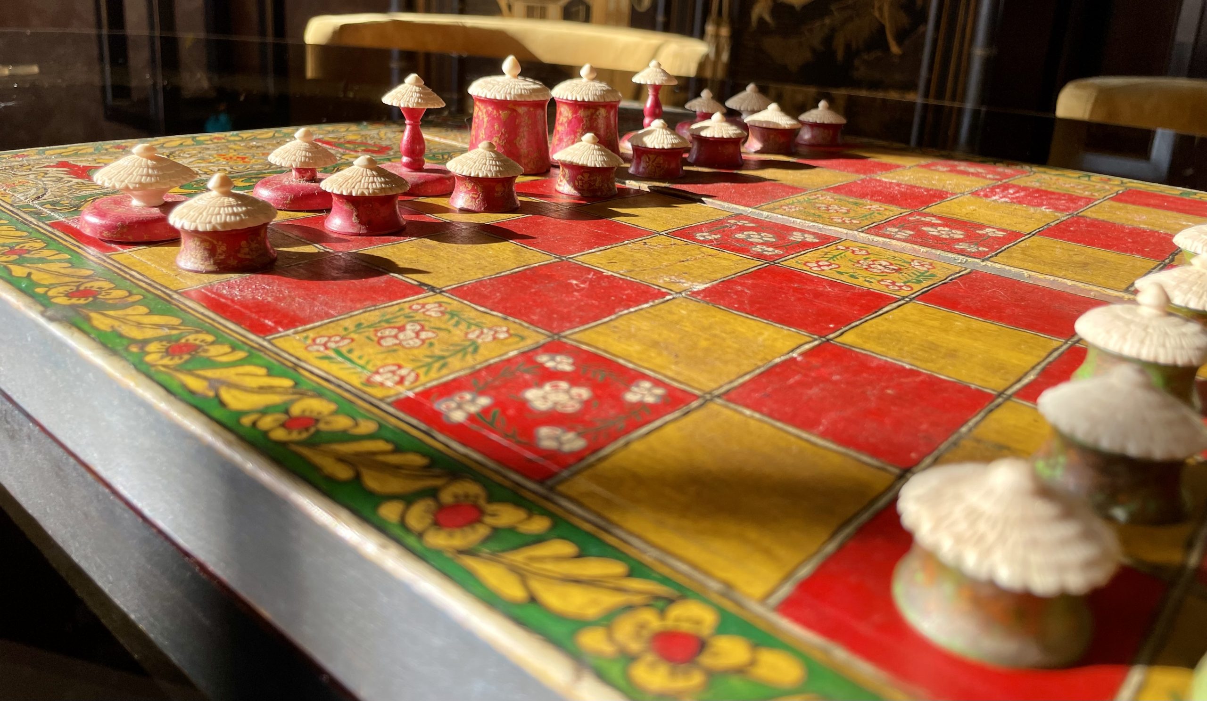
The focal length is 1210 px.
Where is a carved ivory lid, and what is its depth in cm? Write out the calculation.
Pixel: (1008, 527)
Edges: (902, 489), (1117, 566)
Span in pixels = sqrt((1117 - 902)^2 + (566 - 489)^2) = 228 px
True span ≈ 3.2 cm
Distance from the camera = focal length * true span / span in pixels = 1210 * 3.2 / 228 = 17.0 cm
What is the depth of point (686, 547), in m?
0.191
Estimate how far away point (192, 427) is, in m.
0.219
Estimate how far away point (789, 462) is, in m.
0.218
